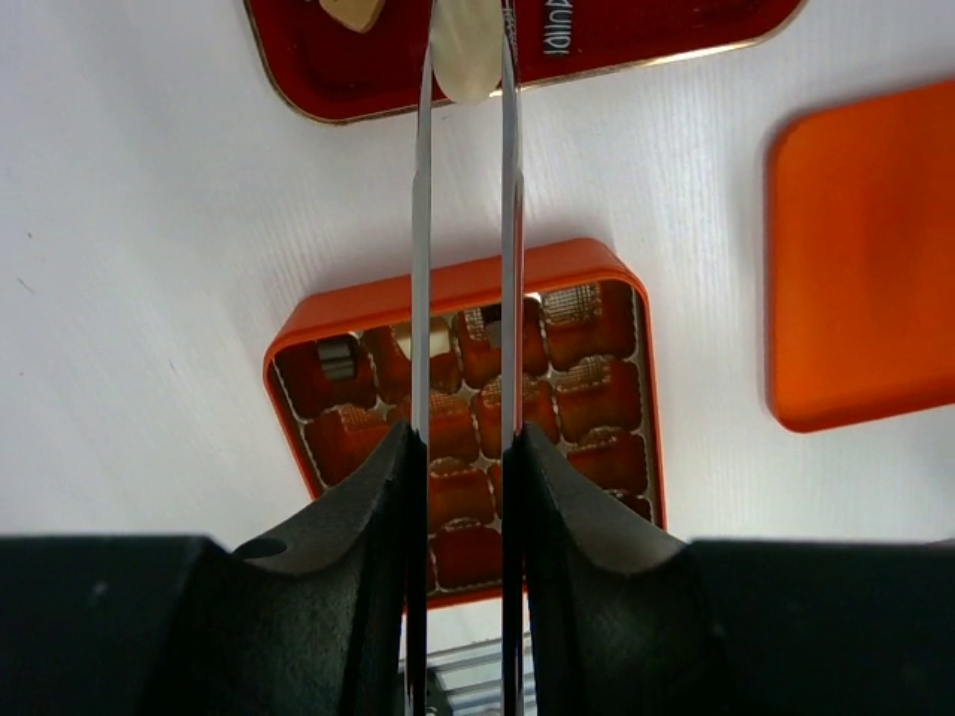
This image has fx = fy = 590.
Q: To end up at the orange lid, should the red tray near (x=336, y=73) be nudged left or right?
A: right
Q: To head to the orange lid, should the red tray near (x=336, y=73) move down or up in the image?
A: down
